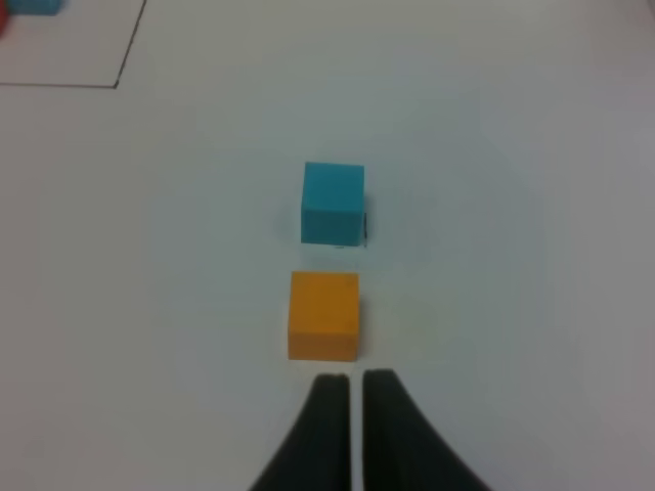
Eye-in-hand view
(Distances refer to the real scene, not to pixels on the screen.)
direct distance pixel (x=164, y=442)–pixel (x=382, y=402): 279 mm
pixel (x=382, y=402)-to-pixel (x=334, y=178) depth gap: 316 mm
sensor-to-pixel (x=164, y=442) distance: 348 mm
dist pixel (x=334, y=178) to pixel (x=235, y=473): 193 mm
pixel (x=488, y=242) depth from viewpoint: 438 mm
